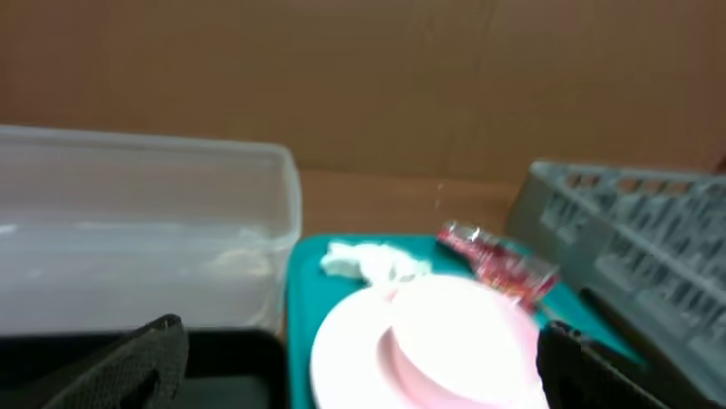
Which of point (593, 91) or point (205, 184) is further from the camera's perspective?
point (593, 91)

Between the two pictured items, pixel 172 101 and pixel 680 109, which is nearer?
pixel 172 101

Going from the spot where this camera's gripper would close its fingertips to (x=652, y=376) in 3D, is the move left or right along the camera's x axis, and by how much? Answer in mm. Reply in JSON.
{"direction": "right", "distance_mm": 52}

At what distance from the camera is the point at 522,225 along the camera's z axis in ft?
1.67

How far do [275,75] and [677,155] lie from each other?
82.6 cm

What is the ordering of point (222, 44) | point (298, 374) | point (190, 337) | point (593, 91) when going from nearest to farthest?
point (190, 337) → point (298, 374) → point (222, 44) → point (593, 91)

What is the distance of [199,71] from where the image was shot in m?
0.53

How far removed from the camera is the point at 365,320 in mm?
318

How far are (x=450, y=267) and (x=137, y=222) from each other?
13.95 inches

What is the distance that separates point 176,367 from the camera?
9.0cm

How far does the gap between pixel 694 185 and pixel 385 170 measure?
51.3cm

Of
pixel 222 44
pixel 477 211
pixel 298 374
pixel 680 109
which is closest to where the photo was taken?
pixel 298 374

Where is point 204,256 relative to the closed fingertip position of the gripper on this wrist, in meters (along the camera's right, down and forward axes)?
(-0.103, -0.001, 0.145)

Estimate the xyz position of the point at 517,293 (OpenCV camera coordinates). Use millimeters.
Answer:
(162, 93, 387)

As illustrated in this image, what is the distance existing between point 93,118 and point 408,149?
0.49 m

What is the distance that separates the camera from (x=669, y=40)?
2.073 ft

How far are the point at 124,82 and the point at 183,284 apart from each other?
0.42 meters

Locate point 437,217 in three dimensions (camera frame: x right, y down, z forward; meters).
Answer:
(0.108, 0.018, 0.544)

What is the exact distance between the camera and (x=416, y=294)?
32.3 centimetres

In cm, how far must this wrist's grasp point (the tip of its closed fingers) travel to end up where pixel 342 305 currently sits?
23.3

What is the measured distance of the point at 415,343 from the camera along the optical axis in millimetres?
287

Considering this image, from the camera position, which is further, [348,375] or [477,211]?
[477,211]

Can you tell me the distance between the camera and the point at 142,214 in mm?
396

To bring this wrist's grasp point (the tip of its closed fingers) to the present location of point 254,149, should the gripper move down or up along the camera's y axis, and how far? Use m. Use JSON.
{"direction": "up", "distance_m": 0.092}

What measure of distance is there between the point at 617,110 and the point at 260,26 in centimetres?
64.7

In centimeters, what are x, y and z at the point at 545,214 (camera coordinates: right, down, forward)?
(23.1, 1.1, 46.9)

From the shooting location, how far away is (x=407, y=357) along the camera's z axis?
255 mm
